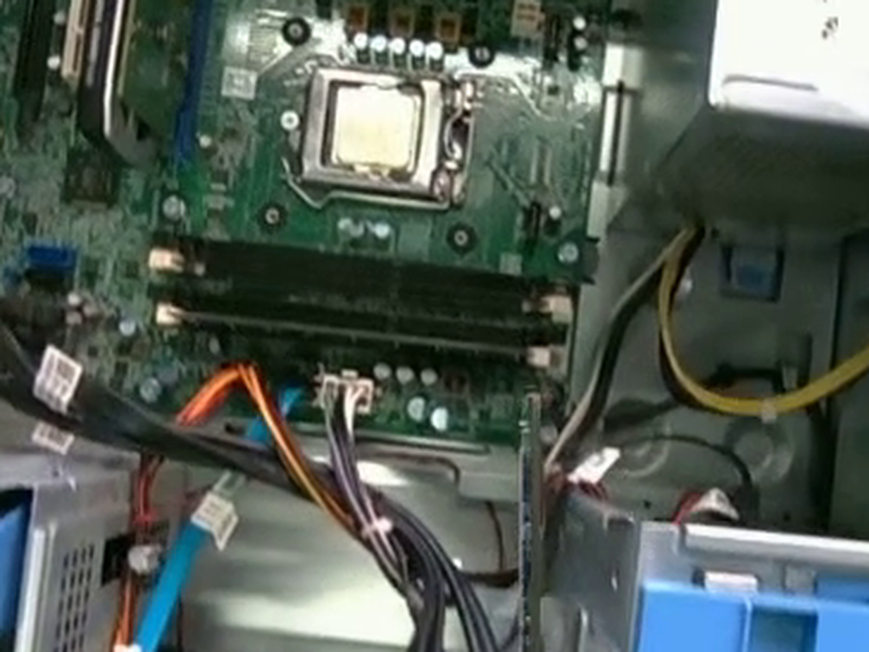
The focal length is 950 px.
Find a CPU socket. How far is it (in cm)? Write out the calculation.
Location: (384, 136)
Endpoints: (302, 127), (463, 146)
Size in the image = sqrt((463 - 302)**2 + (146 - 127)**2) = 162 px
True size ~ 6.4 cm
Distance = focal length * true size / size in the image = 950 * 6.4 / 162 = 37.5 cm
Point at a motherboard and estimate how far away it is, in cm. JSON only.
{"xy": [289, 136], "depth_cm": 37.2}
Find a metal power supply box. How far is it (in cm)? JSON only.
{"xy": [827, 67], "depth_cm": 23.8}
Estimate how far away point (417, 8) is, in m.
0.378
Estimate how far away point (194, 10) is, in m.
0.359
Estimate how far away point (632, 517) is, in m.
0.238
